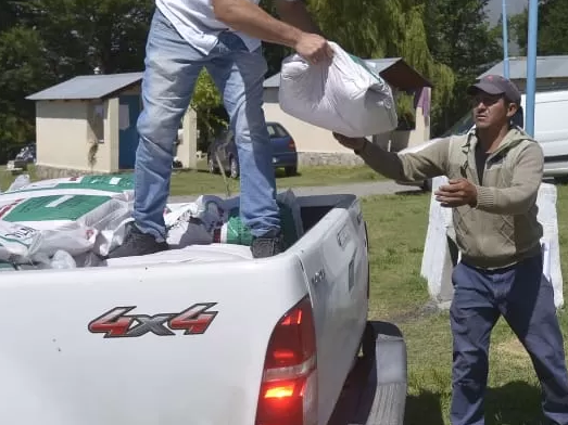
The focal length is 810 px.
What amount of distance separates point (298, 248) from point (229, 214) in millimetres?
1414

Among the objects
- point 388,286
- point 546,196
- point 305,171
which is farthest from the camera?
point 305,171

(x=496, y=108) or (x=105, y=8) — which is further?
(x=105, y=8)

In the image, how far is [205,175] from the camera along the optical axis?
84.0ft

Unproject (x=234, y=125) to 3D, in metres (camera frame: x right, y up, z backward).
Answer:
(-0.21, 0.37, -3.46)

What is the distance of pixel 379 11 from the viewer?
105 feet

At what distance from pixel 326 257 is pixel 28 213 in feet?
4.15

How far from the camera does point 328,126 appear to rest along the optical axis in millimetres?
3428

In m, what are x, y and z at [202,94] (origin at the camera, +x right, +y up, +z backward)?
(-2.27, 3.34, -23.37)

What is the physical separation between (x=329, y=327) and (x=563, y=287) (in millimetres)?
5438

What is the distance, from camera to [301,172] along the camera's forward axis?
84.5 ft

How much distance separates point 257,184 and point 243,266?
3.64 feet

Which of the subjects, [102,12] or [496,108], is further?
[102,12]

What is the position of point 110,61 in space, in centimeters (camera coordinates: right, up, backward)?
(-885, 783, -4307)

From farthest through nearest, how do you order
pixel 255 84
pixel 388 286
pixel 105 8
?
pixel 105 8, pixel 388 286, pixel 255 84

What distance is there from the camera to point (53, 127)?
101 feet

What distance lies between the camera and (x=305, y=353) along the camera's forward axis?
7.63 feet

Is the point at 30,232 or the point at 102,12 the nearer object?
the point at 30,232

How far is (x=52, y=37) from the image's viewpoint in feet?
138

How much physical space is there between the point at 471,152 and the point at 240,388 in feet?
7.46

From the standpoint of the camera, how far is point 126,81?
2839 cm

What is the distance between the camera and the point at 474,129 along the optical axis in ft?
13.5

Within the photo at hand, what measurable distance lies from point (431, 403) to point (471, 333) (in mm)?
1128
